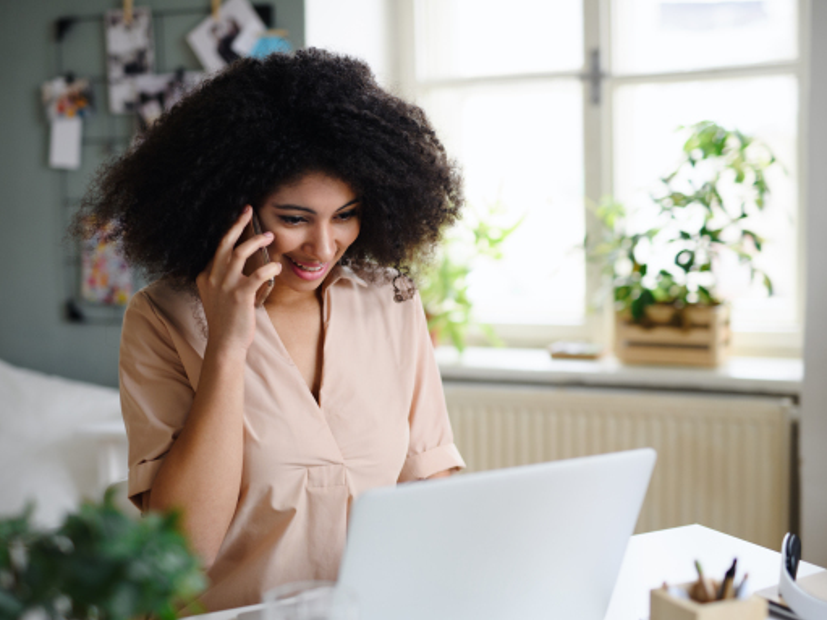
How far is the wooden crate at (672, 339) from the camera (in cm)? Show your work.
Opposite edges: (614, 335), (730, 335)
Actual span parallel to the image plane: about 31.1 cm
Apparent span = 730 - 614 = 116 px
Focal length: about 910 px
Distance from the camera = focal length * actual span / apparent span = 910 * 31.1 / 116 = 244.0 cm
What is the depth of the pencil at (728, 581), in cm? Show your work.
Opposite edges: (737, 557), (719, 599)
Actual span parallel to the image plane: about 4.2 cm
Apparent span = sqrt((737 - 719)^2 + (599 - 557)^2) = 46 px
Distance from the camera = focal length * actual span / apparent span = 910 * 4.2 / 46 = 83.1 cm
